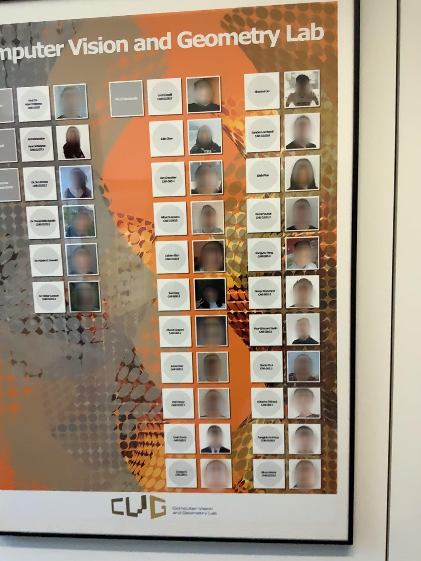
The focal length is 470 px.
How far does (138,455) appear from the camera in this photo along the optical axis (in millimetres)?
1145

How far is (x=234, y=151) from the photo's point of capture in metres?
1.04

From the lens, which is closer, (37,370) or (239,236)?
(239,236)

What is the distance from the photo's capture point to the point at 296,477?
3.68 feet

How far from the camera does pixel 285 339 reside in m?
1.08

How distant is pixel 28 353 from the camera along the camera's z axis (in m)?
1.14

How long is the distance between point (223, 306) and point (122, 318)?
0.24 m

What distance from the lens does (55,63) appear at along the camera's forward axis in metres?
1.04

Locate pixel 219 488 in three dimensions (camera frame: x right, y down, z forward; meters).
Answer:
(0.02, 0.52, 1.14)

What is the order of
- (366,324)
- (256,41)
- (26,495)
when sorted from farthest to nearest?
(26,495) > (366,324) > (256,41)

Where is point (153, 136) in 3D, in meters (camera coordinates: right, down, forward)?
(-0.13, -0.31, 1.04)

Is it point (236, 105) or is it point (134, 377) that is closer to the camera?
point (236, 105)

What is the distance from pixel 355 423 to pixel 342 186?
0.56 m

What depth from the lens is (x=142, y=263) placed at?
3.55 ft

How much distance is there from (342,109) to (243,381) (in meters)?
0.65

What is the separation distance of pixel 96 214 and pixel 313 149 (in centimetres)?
51

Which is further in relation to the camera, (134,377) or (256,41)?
(134,377)

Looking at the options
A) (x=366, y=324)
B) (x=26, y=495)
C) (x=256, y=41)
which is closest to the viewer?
(x=256, y=41)

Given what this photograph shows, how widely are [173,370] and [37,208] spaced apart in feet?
1.62

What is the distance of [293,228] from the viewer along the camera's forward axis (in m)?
1.05

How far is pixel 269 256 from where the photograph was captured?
1060 mm

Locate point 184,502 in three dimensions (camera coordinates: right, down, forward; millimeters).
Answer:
(-63, 561, 1152)

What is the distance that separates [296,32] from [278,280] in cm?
53
